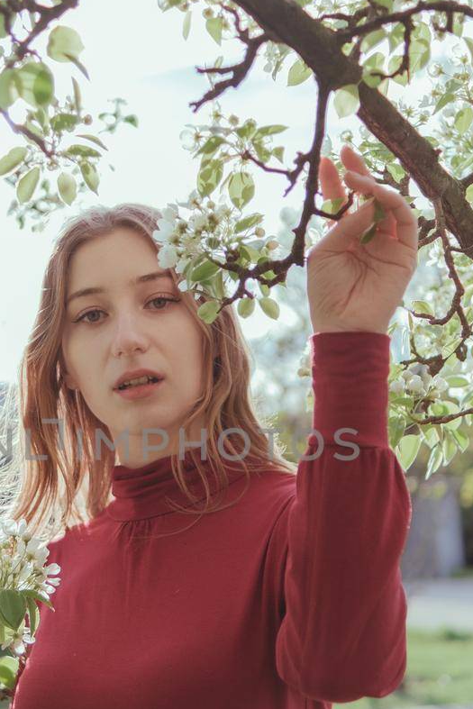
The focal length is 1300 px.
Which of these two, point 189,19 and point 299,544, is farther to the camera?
point 189,19

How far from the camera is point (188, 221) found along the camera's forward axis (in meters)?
1.37

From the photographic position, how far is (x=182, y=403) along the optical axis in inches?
70.6

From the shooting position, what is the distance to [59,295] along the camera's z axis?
6.18 ft

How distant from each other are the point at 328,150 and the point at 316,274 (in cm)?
45

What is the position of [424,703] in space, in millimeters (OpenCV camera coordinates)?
(1332, 2465, 9149)

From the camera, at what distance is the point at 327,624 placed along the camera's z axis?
4.04 feet

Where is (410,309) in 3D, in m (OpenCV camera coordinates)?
(0.28, -0.07, 2.10)

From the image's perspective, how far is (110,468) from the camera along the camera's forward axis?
2064mm

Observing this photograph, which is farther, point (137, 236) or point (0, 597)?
point (137, 236)

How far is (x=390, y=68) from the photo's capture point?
1.72 metres

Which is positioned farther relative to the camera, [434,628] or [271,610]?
[434,628]

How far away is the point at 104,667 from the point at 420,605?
1503 cm

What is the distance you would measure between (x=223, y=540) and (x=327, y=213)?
44 cm

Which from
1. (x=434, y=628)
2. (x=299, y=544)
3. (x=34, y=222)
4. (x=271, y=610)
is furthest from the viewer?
(x=434, y=628)

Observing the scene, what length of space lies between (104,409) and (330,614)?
674 mm

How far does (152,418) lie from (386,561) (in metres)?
0.64

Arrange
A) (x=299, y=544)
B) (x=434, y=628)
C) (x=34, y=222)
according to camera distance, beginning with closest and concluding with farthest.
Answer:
(x=299, y=544), (x=34, y=222), (x=434, y=628)

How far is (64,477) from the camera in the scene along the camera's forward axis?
6.89 feet

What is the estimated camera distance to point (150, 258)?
181 centimetres

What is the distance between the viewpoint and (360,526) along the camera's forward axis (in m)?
1.22

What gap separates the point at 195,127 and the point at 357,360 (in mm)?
363

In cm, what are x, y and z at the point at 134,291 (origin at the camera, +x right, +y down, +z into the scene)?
(-14, -9, 179)
